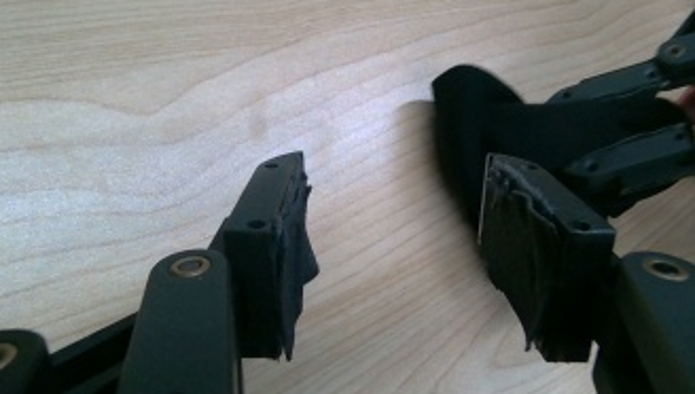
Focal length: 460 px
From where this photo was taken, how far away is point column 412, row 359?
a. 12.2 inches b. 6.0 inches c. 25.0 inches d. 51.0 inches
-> b
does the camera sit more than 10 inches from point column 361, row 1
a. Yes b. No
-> b
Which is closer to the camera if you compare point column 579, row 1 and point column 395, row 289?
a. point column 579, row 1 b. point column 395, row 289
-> b
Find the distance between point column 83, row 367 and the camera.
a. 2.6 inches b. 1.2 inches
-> a
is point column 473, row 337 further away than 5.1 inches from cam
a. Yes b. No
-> a
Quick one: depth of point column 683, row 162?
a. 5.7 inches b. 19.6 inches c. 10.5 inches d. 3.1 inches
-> a
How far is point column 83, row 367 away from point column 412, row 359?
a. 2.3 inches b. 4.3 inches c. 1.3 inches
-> b
